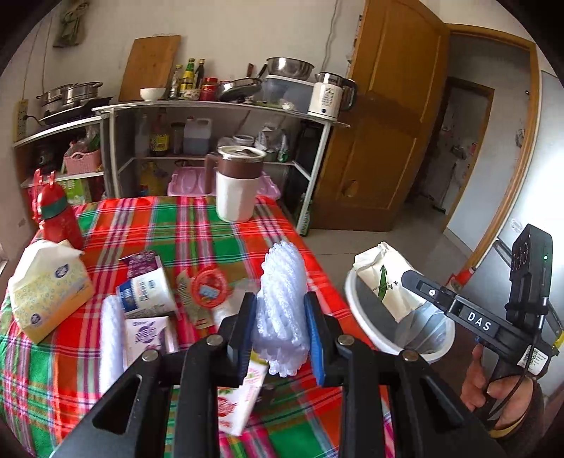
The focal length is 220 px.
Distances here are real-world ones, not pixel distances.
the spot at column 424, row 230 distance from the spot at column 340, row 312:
224 centimetres
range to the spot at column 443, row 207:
283 centimetres
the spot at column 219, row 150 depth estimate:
35 centimetres
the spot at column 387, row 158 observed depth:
123 centimetres
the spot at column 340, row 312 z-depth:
29 centimetres
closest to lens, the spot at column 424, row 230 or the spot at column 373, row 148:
the spot at column 373, row 148
